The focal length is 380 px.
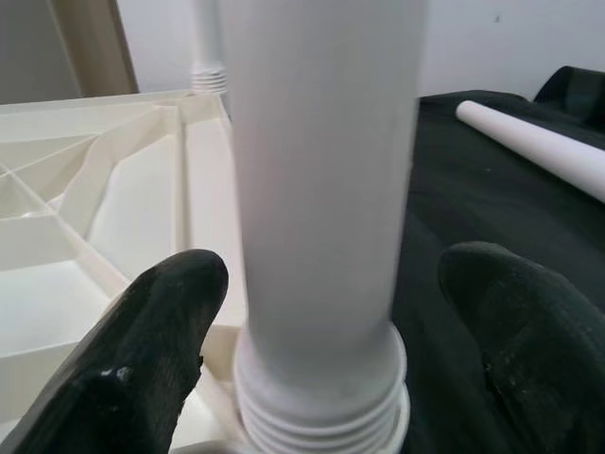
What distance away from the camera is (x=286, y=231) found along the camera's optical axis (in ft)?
0.258

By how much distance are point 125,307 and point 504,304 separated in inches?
2.81

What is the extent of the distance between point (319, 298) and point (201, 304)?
2.5 centimetres

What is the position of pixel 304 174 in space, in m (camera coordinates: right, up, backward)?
(0.000, 0.009, -0.071)

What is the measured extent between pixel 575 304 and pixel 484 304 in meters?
0.019

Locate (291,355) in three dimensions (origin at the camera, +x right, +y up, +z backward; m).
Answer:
(-0.003, -0.031, -0.091)

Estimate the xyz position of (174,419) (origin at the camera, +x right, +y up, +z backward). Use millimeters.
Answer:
(-24, -37, -72)

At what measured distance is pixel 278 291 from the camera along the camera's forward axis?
0.086m

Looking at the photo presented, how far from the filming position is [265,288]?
88mm

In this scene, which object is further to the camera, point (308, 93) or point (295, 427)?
point (295, 427)

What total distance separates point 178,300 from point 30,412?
2.7cm

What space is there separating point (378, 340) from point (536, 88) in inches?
25.66

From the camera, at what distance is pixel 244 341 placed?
10.3 centimetres

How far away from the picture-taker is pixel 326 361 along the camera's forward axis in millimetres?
90

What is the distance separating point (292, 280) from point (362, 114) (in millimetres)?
38

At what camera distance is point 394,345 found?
103 mm

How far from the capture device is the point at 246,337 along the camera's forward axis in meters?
0.102

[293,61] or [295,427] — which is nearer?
[293,61]

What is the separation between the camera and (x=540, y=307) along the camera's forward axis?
2.59 inches

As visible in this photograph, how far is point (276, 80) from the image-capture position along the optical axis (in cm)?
6.6

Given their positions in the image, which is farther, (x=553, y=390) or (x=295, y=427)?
(x=295, y=427)
